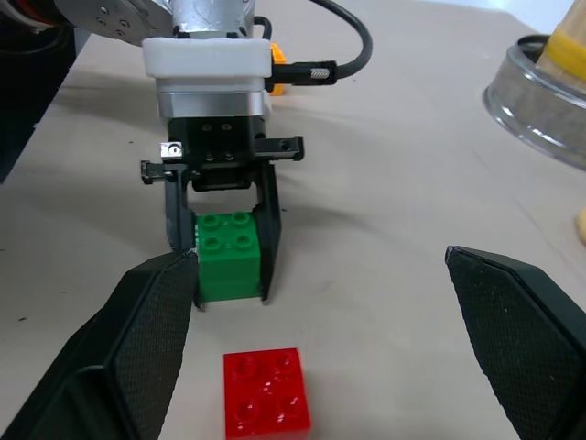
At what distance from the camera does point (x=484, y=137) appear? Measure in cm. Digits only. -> 37.6
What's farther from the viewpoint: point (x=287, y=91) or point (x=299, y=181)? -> point (x=287, y=91)
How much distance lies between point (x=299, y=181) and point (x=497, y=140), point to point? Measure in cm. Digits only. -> 23.7
